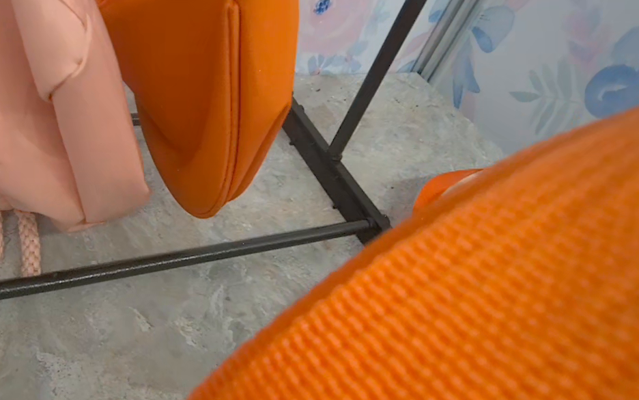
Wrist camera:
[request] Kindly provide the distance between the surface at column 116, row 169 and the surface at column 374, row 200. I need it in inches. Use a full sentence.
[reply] The straight-line distance between the surface at column 116, row 169 and the surface at column 374, row 200 is 15.3 in.
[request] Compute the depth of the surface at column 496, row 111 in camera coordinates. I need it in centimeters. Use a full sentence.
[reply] From where the picture was taken, the surface at column 496, row 111 is about 85.5 cm away.
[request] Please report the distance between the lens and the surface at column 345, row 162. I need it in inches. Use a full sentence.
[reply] From the viewpoint of this photo, the surface at column 345, row 162 is 23.9 in away.
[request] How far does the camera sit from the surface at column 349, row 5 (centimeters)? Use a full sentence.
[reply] The surface at column 349, row 5 appears at a camera distance of 73.5 cm.
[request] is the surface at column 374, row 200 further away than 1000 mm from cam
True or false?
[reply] False
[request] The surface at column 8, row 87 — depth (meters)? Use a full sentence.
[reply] Looking through the camera, the surface at column 8, row 87 is about 0.165 m away.
